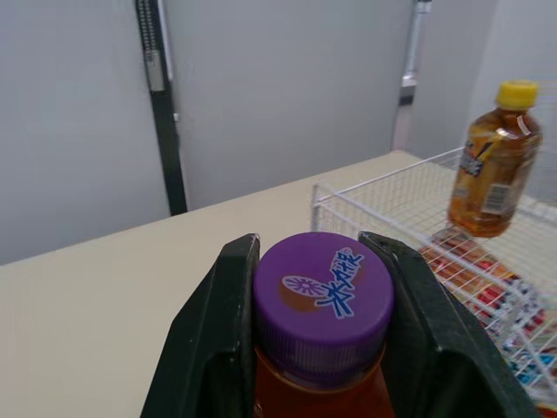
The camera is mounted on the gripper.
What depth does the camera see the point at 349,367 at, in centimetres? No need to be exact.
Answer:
7 centimetres.
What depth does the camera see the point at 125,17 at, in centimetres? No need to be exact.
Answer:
62 centimetres.
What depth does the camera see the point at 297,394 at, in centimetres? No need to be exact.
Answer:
7 centimetres.
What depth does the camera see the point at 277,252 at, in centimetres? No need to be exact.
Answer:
8 centimetres.
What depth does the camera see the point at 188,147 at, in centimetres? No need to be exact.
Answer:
81 centimetres.
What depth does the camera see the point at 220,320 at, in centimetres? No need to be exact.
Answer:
6 centimetres.
